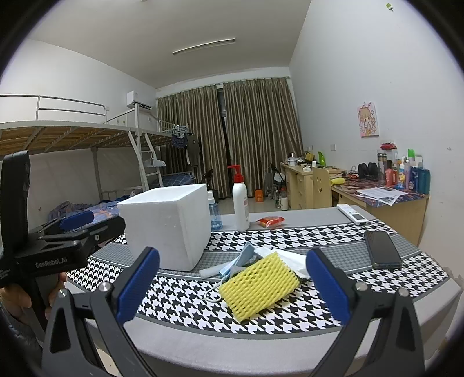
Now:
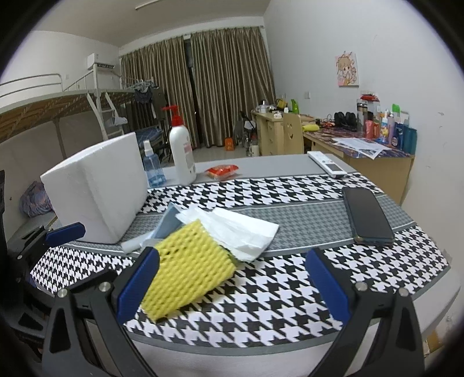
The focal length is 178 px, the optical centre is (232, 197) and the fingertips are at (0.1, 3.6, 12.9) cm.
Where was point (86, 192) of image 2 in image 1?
[177, 227]
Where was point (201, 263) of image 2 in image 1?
[278, 279]
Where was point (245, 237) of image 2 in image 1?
[301, 265]
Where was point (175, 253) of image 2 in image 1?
[262, 273]
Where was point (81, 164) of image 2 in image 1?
[177, 204]
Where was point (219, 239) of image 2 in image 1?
[286, 266]
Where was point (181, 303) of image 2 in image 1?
[263, 306]
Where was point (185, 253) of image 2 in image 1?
[269, 273]
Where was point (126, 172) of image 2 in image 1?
[200, 215]
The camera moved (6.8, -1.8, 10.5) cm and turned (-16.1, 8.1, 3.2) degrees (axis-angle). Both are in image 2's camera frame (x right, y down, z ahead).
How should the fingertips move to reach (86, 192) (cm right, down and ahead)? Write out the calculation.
Match in image 1: (177, 227)
Lens distortion: too large to triangulate
Depth ≈ 19.6 cm
Right of the camera ≈ -21.4 cm
Down from the camera ≈ -0.7 cm
Offset = (right, down, depth) - fingertips = (-21.4, -0.7, 19.6) - (0.1, 3.6, 12.9) = (-21.5, -4.3, 6.7) cm
If I closed now, would that point be between the fingertips? no
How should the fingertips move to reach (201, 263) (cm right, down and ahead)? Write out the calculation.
Match in image 1: (278, 279)
Lens distortion: too large to triangulate
Depth ≈ 16.2 cm
Right of the camera ≈ -3.0 cm
Down from the camera ≈ 6.3 cm
Offset = (right, down, depth) - fingertips = (-3.0, 6.3, 16.2) - (0.1, 3.6, 12.9) = (-3.1, 2.7, 3.3) cm
If I closed now, would that point be between the fingertips? no
